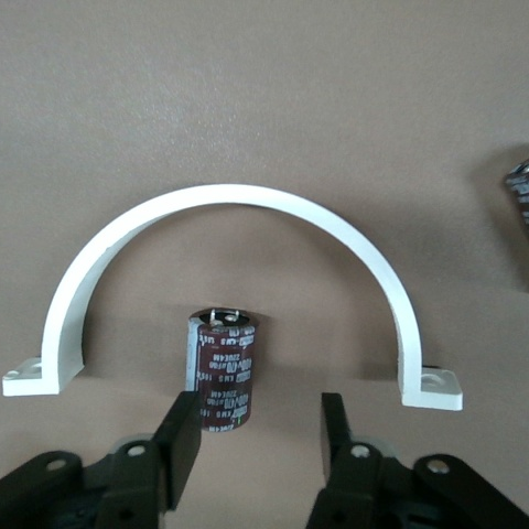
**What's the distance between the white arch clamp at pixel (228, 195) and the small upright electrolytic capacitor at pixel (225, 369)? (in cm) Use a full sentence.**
Measured in 3D, the distance from the white arch clamp at pixel (228, 195) to the small upright electrolytic capacitor at pixel (225, 369) is 7.0 cm.

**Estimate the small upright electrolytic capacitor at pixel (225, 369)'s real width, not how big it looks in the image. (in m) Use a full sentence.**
The width across the small upright electrolytic capacitor at pixel (225, 369) works out to 0.028 m.

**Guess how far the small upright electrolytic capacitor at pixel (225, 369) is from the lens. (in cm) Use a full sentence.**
The camera is separated from the small upright electrolytic capacitor at pixel (225, 369) by 17.5 cm.

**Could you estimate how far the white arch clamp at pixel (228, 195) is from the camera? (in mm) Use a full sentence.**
Seen from the camera, the white arch clamp at pixel (228, 195) lies at a depth of 165 mm.

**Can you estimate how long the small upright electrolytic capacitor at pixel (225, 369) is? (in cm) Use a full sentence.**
The longest measurement of the small upright electrolytic capacitor at pixel (225, 369) is around 5.2 cm.

